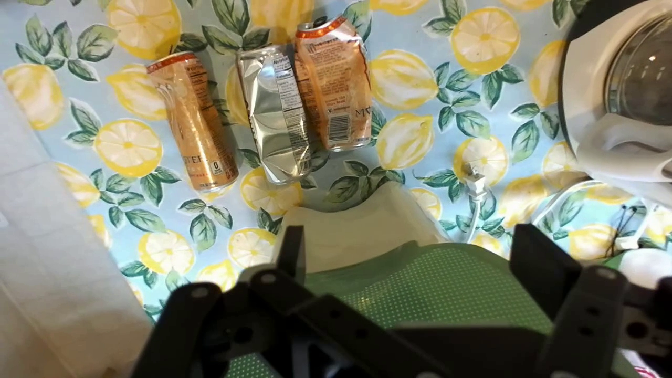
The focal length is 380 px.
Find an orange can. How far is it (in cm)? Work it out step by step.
Pixel: (194, 123)
Edge pixels: (170, 55), (221, 187)
Apparent size = √((221 - 170)² + (187 - 55)²) = 142 px
Real size ≈ 15.2 cm
Depth = focal length · real size / apparent size = 380 · 15.2 / 142 = 40.7 cm
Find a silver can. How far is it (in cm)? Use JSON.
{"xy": [275, 113], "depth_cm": 43.7}
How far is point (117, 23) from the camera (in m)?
0.433
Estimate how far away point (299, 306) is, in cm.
9.5
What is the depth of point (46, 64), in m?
0.446
